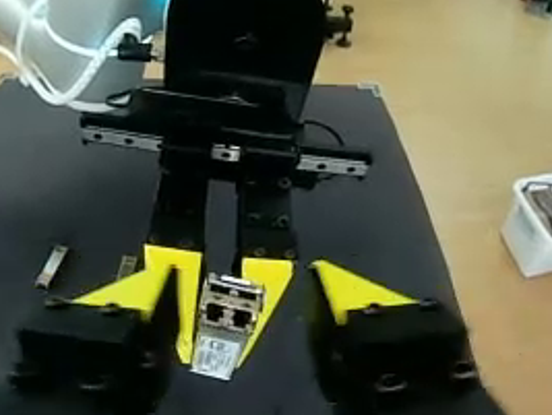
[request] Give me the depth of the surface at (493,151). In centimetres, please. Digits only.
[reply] 175.6
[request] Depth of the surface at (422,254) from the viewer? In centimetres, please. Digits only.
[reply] 46.8
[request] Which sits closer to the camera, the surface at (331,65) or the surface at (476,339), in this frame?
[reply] surface at (476,339)
